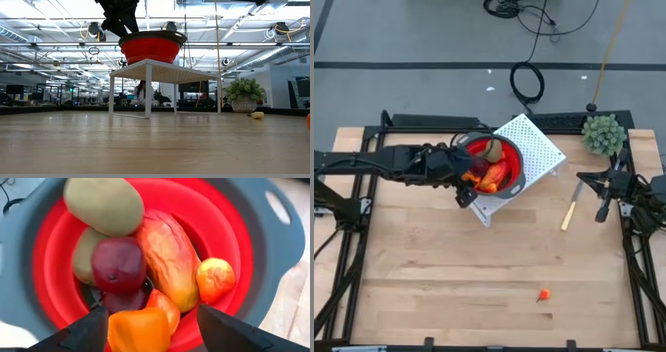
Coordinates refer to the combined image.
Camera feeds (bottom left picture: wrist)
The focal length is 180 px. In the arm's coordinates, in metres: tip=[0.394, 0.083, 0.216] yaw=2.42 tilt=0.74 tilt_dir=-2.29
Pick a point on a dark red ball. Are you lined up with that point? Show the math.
Dark red ball: at (117, 264)
Where the gripper would land if lowered vertically: (151, 312)
Offset right in the picture ~ -0.023 m
Offset up in the picture ~ 0.032 m
Picture right, in the arm's axes = (cos(yaw), sin(yaw)) = (cos(2.42), sin(2.42)) = (-0.751, 0.661)
Picture up, in the arm's axes = (-sin(yaw), cos(yaw)) = (-0.661, -0.751)
Move = offset right * picture right + offset up * picture up = -0.023 * (-0.751, 0.661) + 0.032 * (-0.661, -0.751) = (-0.004, -0.039) m
New position = tip + move = (0.394, 0.083) + (-0.004, -0.039) = (0.390, 0.044) m
Length of the move = sqrt((-0.004)**2 + (-0.039)**2) = 0.039 m
Lined up (within 0.02 m)? 0.039 >= 0.02, so no
